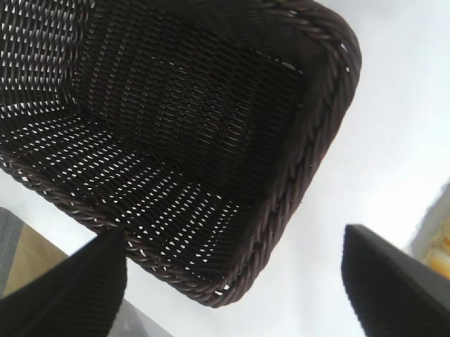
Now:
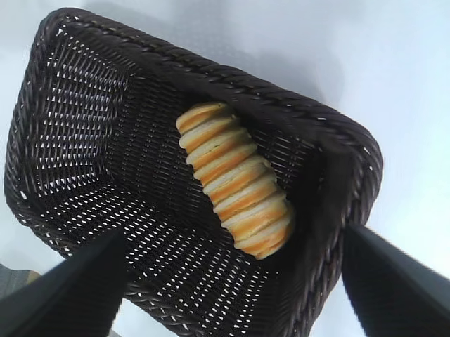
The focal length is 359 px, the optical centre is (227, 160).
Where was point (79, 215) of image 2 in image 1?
[37, 141]
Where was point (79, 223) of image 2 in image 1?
[36, 148]
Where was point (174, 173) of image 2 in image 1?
[144, 101]
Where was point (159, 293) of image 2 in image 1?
[117, 220]
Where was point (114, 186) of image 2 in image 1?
[80, 116]
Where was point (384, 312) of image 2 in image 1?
on the gripper
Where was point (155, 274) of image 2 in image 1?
[115, 201]
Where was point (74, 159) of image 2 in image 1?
[36, 83]
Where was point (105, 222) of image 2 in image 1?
[65, 149]
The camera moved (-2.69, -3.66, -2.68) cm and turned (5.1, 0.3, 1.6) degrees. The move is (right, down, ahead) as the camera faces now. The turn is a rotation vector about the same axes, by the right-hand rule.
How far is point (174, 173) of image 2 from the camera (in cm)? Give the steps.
Match in image 1: (144, 101)
Lens distortion: small
With the camera's turn undone = (144, 101) rotated by (-5.1, -0.3, -1.6) degrees = (142, 136)
Shift in y = 136 - 173 = -37 px
Pixels from centre = 136 - 160 = -24 px
Depth = (focal length * move down - pixels from centre * move ahead) / shift = (359 * (-3.66) - (-24) * (-2.68)) / (-37) = (-1313.94 - 64.32) / (-37) = -1378.26 / (-37) = 37.3 cm
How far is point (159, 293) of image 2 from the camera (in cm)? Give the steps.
Match in image 1: (117, 220)
Lens distortion: small
With the camera's turn undone = (117, 220) rotated by (-5.1, -0.3, -1.6) degrees = (115, 257)
Shift in x = 115 - 159 = -44 px
Pixels from centre = 115 - 227 = -112 px
Depth = (focal length * move right - pixels from centre * move ahead) / shift = (359 * (-2.69) - (-112) * (-2.68)) / (-44) = (-965.71 - 300.16) / (-44) = -1265.87 / (-44) = 28.8 cm
